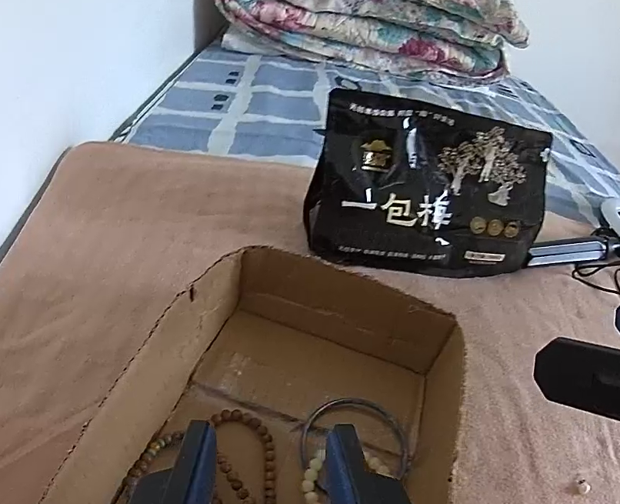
Find the distance between the open cardboard box at (443,385) and pixel (141,121).
Answer: Approximately 583 millimetres
Determine whether the open cardboard box at (443,385) is positioned farther from the camera than the folded floral quilt at (365,8).
Answer: No
Depth estimate for pixel (439,65), please.
Answer: Approximately 1082 millimetres
Estimate the distance that separates pixel (434,238) and the folded floral quilt at (365,8).
Answer: Approximately 790 millimetres
